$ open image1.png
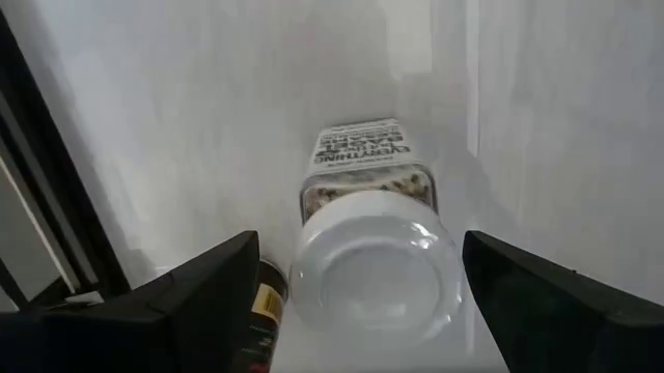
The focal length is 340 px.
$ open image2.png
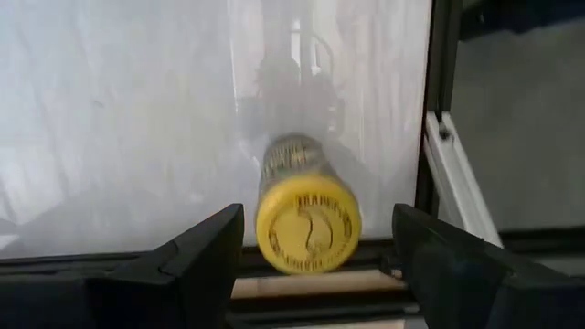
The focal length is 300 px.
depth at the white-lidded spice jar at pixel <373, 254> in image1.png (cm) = 8.8
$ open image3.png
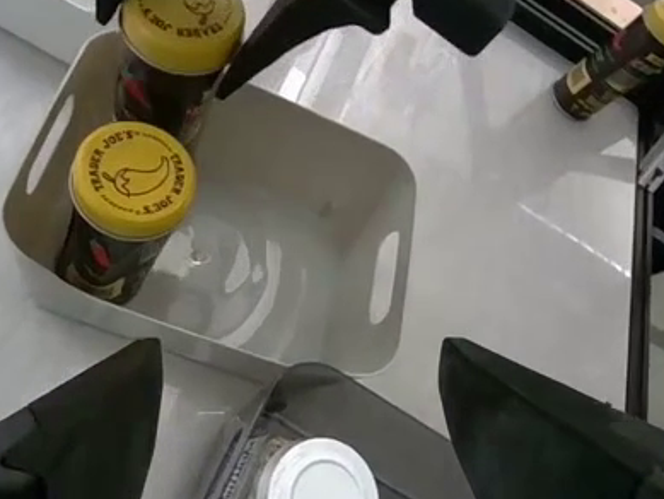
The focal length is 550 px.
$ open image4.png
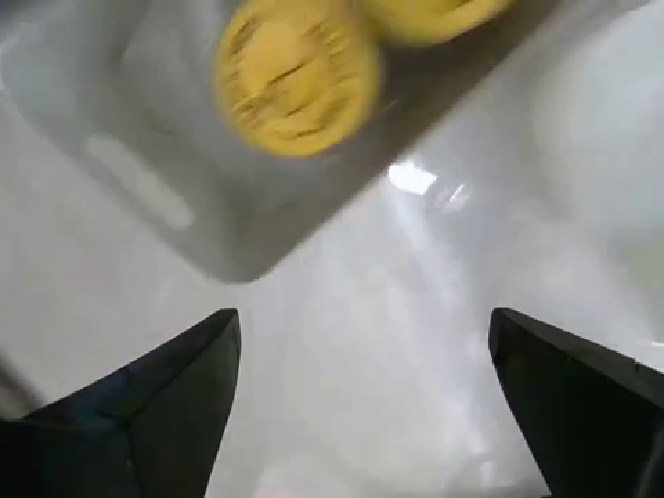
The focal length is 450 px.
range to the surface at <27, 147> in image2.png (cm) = 22.2
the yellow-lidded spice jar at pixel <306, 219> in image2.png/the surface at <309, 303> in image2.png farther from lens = surface at <309, 303> in image2.png
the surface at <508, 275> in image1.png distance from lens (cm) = 8.4
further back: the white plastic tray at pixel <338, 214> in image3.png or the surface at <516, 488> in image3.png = white plastic tray at pixel <338, 214> in image3.png
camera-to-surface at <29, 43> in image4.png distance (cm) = 19.2
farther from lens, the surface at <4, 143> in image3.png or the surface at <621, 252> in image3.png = surface at <621, 252> in image3.png
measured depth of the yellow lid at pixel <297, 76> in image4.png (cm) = 13.4
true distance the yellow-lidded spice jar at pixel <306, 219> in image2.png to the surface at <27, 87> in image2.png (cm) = 22.6
